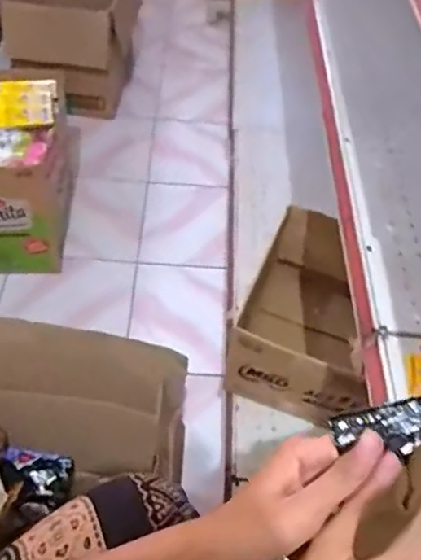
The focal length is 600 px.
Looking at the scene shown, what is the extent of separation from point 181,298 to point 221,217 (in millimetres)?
245

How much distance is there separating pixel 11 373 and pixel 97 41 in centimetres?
103.4

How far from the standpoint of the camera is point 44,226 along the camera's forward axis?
4.085 feet

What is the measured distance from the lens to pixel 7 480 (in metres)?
0.987

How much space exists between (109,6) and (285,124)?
57.5 cm

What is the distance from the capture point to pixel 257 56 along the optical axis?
5.323ft

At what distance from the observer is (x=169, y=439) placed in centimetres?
84.2

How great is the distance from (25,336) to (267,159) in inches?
34.50

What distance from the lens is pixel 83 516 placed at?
0.405 meters

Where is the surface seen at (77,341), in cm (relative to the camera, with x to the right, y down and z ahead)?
(-17.5, 8.1, 78.1)

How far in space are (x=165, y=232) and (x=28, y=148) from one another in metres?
0.422

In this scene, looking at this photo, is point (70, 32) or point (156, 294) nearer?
point (156, 294)

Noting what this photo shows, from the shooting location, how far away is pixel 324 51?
991 millimetres

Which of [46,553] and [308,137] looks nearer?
[46,553]

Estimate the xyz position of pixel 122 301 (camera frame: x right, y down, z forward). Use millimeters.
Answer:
(-197, 48, 1329)

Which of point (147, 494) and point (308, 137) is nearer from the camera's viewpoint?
point (147, 494)

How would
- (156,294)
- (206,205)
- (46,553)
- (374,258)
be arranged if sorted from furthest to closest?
(206,205), (156,294), (374,258), (46,553)

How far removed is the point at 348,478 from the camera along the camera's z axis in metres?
0.331

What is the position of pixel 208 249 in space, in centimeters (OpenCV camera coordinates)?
(-0.7, -7.4, 143.9)

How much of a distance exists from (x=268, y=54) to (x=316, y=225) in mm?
740

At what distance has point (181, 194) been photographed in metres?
1.517

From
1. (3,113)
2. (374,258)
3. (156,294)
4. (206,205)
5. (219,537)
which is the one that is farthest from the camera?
(206,205)

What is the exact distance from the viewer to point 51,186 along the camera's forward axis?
1.183m
